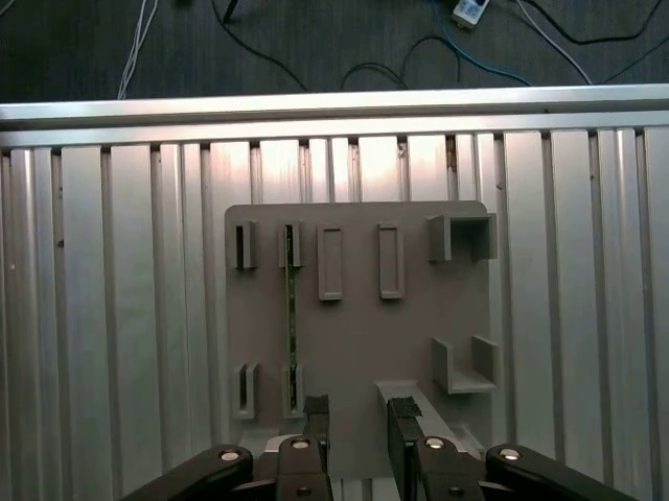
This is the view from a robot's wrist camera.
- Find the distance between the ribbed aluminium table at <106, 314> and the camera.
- 32.6 cm
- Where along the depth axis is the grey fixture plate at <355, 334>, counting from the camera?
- 32.4 cm
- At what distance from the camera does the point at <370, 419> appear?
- 32.4 cm
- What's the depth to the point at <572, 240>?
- 33.8 cm
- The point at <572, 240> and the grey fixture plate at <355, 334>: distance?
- 19.4 cm
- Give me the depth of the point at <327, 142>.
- 33.5 cm
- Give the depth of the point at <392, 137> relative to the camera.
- 33.5 cm
